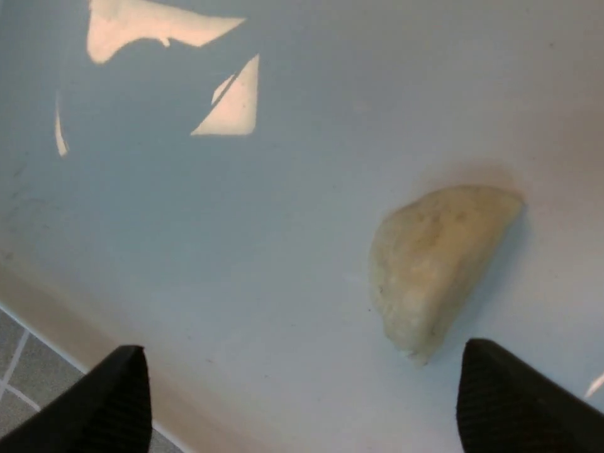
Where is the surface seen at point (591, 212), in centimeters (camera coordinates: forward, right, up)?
(16.9, 8.3, 0.4)

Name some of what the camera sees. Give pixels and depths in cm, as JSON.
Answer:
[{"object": "cream dumpling", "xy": [438, 263], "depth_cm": 17.1}]

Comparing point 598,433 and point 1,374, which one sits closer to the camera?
point 598,433

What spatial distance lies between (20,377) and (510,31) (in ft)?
0.793

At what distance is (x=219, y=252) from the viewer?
210mm

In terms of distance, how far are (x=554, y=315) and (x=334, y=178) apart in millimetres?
80

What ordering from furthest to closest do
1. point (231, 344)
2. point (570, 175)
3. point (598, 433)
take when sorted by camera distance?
1. point (231, 344)
2. point (570, 175)
3. point (598, 433)

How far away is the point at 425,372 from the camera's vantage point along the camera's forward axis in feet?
0.630

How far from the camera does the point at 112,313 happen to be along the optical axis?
225mm

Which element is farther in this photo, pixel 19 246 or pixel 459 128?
pixel 19 246

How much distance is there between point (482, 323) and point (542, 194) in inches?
1.73

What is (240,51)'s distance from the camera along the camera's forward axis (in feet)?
0.641

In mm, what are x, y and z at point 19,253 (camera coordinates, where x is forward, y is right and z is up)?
(226, -113, -11)

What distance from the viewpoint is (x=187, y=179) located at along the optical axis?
0.209 meters

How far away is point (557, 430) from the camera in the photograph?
0.266ft

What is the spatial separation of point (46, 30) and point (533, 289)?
0.633 feet

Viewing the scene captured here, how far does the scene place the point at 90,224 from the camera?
22.4cm

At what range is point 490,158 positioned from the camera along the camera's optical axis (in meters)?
0.175
